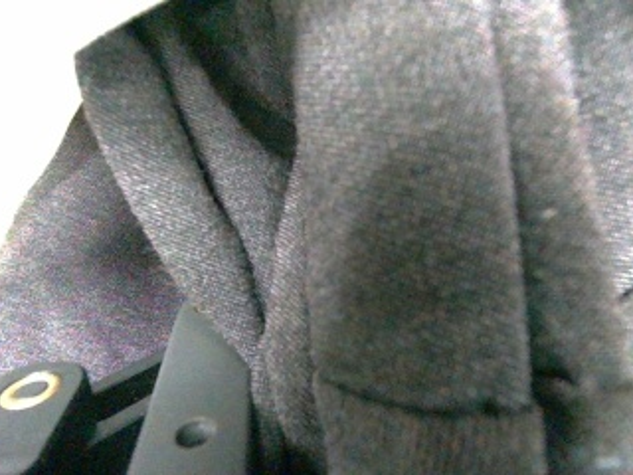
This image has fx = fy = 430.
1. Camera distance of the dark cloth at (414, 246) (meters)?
0.052 m.
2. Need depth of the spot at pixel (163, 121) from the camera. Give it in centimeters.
7.9 cm from the camera.
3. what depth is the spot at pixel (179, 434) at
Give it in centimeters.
Looks like 6.0 cm.
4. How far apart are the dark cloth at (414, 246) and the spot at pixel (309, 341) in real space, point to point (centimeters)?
Around 2.2 cm.
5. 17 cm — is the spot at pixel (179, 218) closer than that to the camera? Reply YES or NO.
YES.
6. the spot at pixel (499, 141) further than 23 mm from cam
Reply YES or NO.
YES.
